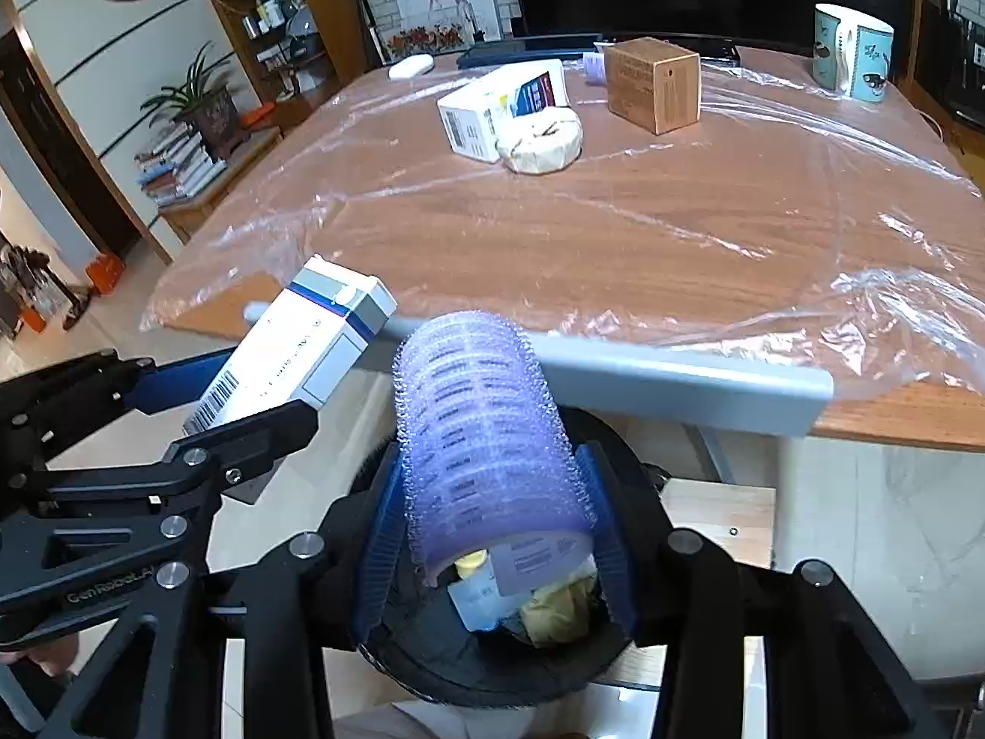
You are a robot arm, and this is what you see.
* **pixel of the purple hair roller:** x=491, y=442
